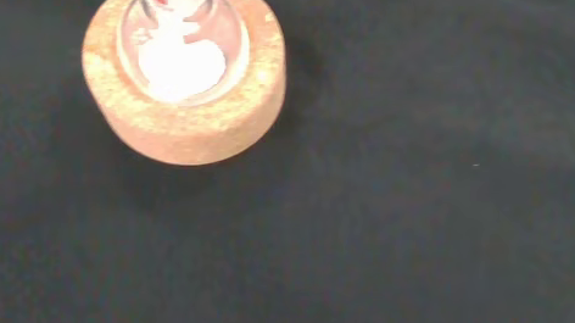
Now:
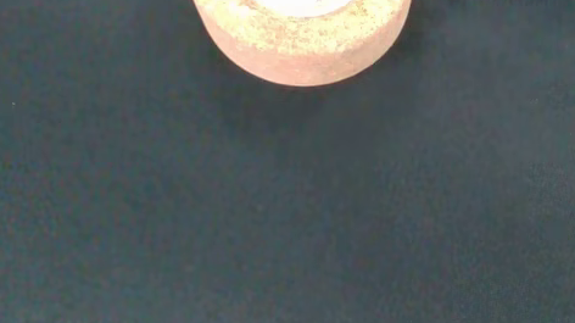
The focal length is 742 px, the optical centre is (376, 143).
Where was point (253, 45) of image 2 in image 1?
[149, 131]
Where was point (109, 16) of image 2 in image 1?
[24, 123]
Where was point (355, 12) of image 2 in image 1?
[234, 98]
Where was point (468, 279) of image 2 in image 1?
[350, 312]
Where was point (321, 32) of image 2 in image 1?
[206, 116]
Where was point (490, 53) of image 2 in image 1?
[354, 124]
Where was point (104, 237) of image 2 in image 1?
[28, 311]
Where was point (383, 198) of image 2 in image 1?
[273, 251]
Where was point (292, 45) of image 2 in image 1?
[182, 128]
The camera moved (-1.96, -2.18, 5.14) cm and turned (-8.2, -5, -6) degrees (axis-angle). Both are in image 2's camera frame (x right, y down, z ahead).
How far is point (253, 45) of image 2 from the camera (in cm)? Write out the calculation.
Same point in image 1: (149, 131)
Lens distortion: small
Corrected for the turn = (149, 131) rotated by (8.2, 5, 6) degrees = (223, 5)
Shift in y = 5 - 45 = -40 px
Pixels from centre = 5 - 143 = -138 px
Depth = (focal length × move down - pixels from centre × move ahead) / shift = (742 × (-2.18) - (-138) × 5.14) / (-40) = (-1617.56 - (-709.32)) / (-40) = -908.24 / (-40) = 22.7 cm
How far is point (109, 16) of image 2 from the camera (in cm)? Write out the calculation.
Same point in image 1: (24, 123)
Lens distortion: small
Corrected for the turn = (24, 123) rotated by (8.2, 5, 6) degrees = (104, -15)
Shift in y = -15 - 16 = -31 px
Pixels from centre = -15 - 143 = -158 px
Depth = (focal length × move down - pixels from centre × move ahead) / shift = (742 × (-2.18) - (-158) × 5.14) / (-31) = (-1617.56 - (-812.12)) / (-31) = -805.44 / (-31) = 26.0 cm
